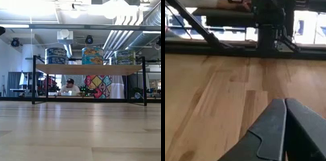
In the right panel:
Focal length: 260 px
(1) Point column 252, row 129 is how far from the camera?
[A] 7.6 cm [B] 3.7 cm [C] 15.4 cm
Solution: A
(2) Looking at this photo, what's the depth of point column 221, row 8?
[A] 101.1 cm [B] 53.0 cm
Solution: A
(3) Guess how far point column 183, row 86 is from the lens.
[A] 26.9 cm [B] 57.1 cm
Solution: B
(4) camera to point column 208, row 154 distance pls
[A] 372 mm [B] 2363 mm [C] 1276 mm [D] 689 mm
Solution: A
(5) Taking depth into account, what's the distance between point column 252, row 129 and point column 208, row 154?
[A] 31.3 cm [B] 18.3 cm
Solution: A
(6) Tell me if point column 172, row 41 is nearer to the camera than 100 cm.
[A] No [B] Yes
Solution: B
